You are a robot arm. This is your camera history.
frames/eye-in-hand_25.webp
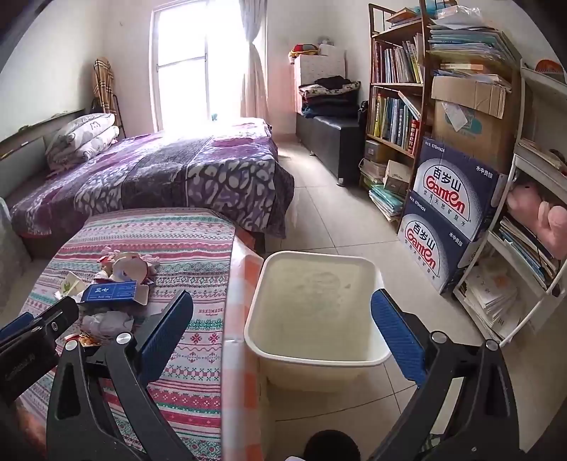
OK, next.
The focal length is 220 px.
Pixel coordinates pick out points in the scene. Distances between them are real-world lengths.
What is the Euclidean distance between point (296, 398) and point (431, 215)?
2.4 feet
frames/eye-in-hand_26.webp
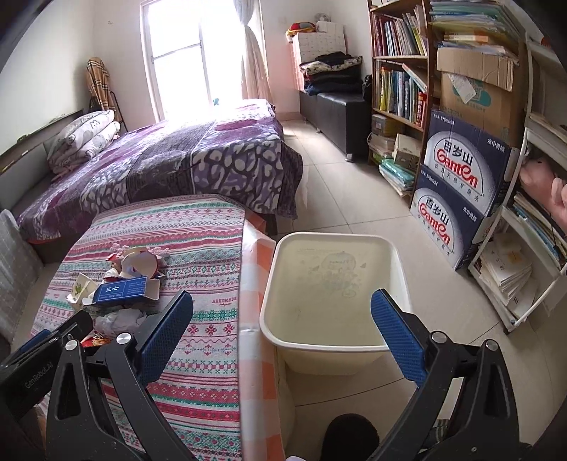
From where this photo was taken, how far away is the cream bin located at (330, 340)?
1.5 feet
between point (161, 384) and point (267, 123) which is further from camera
point (267, 123)
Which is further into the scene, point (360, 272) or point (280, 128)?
point (280, 128)
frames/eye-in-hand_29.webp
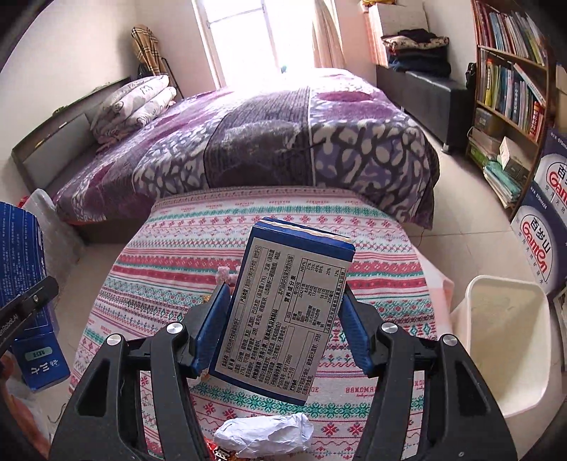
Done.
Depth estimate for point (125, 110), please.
3.4 feet
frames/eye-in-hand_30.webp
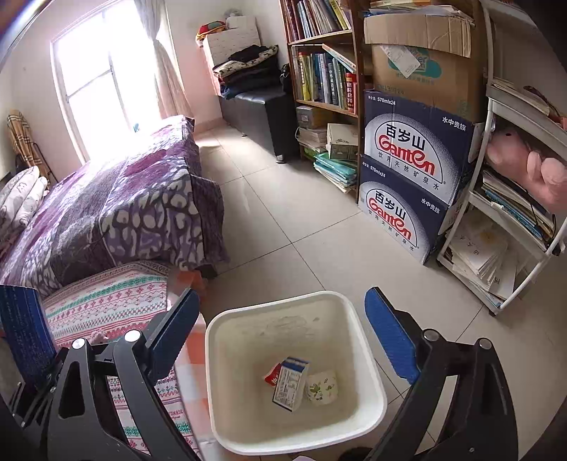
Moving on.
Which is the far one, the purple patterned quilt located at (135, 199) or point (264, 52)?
point (264, 52)
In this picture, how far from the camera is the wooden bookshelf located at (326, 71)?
2.4 feet
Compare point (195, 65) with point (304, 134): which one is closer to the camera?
point (304, 134)
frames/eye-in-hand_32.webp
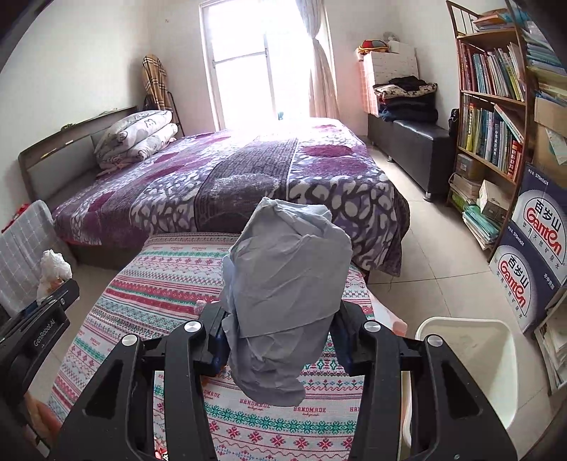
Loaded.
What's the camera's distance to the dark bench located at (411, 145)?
3.7 feet
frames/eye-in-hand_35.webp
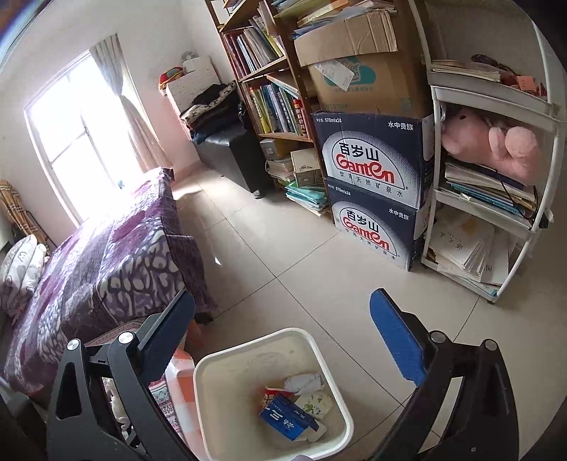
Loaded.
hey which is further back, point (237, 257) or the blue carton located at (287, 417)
point (237, 257)
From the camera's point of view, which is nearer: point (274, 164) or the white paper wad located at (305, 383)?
the white paper wad located at (305, 383)
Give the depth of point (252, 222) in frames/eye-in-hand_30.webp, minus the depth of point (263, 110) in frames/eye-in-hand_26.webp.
-0.6 feet
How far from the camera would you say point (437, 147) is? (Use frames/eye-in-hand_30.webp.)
1.4 feet
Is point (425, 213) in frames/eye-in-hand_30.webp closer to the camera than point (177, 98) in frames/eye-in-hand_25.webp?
yes
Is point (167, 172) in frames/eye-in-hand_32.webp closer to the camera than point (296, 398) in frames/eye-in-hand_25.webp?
no
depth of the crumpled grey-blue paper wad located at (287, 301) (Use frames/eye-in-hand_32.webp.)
0.3 feet
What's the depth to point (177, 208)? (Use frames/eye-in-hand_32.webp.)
1.9 feet
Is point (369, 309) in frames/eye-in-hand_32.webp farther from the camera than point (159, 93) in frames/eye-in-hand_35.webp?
no
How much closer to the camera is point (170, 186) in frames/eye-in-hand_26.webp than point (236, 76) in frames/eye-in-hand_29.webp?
4.7 feet
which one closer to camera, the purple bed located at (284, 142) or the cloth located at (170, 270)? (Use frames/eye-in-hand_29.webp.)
the cloth
